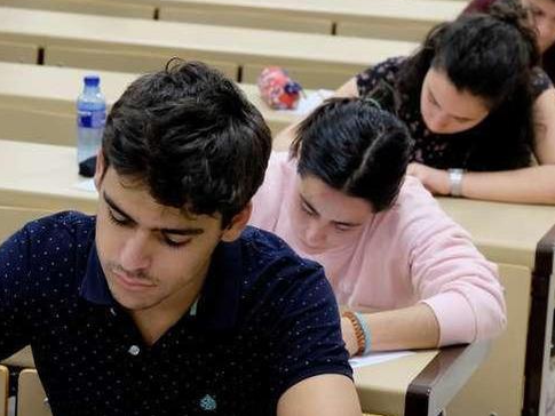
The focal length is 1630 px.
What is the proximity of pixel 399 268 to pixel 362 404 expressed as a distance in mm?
443

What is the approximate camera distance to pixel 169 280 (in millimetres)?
1929

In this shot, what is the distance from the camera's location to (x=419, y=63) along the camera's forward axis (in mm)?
3289

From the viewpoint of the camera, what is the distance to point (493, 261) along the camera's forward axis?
297 centimetres

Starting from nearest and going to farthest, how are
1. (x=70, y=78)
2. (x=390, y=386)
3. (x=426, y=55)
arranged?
(x=390, y=386), (x=426, y=55), (x=70, y=78)

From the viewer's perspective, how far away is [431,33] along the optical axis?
3.25 m

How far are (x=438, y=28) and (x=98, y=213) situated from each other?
146 centimetres

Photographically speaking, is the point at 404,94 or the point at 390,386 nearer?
the point at 390,386

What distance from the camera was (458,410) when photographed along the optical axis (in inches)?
121

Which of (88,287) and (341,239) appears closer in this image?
(88,287)

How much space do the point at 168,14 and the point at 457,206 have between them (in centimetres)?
268

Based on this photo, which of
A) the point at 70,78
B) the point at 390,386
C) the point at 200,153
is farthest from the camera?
the point at 70,78

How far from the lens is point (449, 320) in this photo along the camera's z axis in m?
2.41

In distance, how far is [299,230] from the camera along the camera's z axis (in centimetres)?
265

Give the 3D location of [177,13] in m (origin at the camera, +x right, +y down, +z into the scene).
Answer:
(-0.35, -0.69, 5.76)

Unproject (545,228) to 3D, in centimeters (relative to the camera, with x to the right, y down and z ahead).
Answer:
(52, 4, 315)

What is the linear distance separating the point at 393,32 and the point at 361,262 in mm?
2899

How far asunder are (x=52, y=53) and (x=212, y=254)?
9.87ft

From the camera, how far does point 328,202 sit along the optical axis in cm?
255

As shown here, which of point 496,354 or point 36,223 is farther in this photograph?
point 496,354

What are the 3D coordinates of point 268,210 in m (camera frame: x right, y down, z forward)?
(-0.02, 0.00, 2.68)

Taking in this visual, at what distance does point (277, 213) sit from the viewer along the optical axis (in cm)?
269

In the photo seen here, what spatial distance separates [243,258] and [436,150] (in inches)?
54.3
